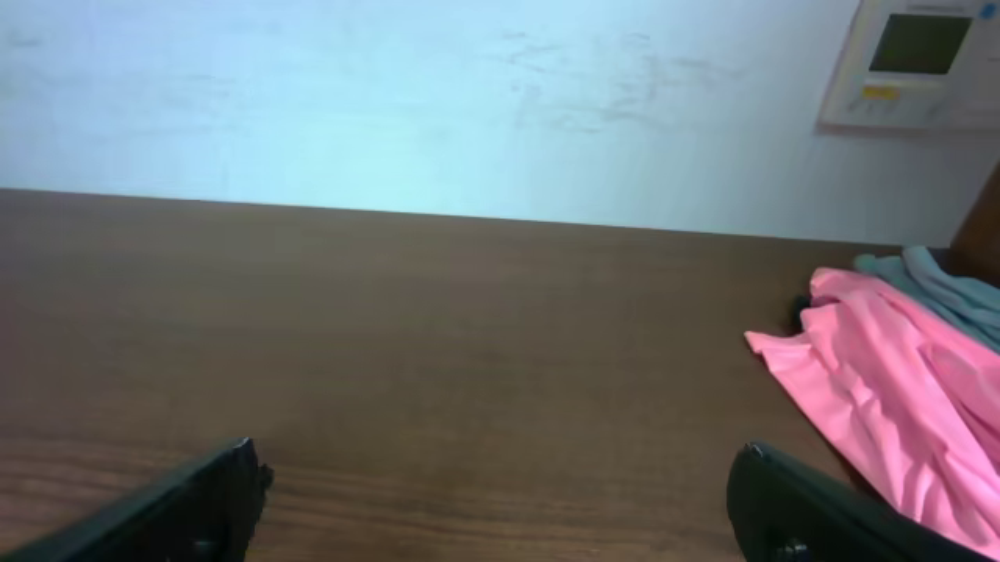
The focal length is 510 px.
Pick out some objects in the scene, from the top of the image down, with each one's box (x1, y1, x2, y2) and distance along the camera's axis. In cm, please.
- white wall control panel: [820, 0, 1000, 128], 51.6 cm
- teal cloth: [855, 247, 1000, 353], 40.6 cm
- pink cloth: [745, 269, 1000, 559], 31.6 cm

